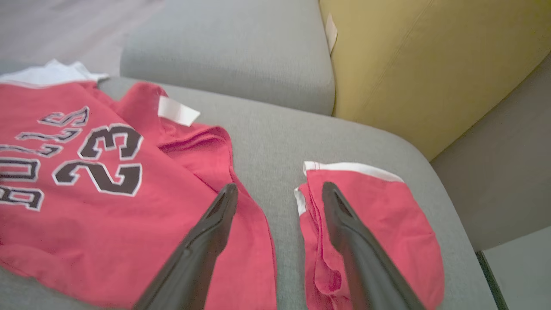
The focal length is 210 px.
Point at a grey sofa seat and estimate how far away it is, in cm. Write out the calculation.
Position in the image: (242, 48)
Edge pixels: (144, 23), (329, 59)
Apparent span = sqrt((329 - 144)^2 + (59 - 23)^2) = 188 px
Actual span ≈ 49.9 cm
Distance from the camera = focal length * actual span / apparent span = 210 * 49.9 / 188 = 55.7 cm
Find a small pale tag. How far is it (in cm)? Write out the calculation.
Position in the image: (174, 111)
Edge pixels: (159, 104), (194, 120)
Apparent span = sqrt((194 - 159)^2 + (120 - 104)^2) = 38 px
Actual span ≈ 4.7 cm
Distance from the camera = focal length * actual span / apparent span = 210 * 4.7 / 38 = 26.0 cm
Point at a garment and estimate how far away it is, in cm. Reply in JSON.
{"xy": [376, 190], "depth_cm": 25.6}
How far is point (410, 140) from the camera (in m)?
0.525
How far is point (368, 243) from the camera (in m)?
0.071
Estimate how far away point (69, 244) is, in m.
0.178
